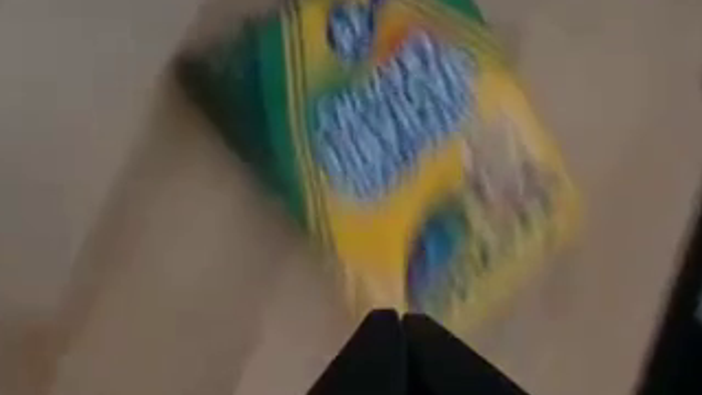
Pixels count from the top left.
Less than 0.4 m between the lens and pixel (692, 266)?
Yes.

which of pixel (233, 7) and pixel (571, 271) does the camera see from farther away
pixel (571, 271)

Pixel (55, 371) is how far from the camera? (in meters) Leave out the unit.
0.161

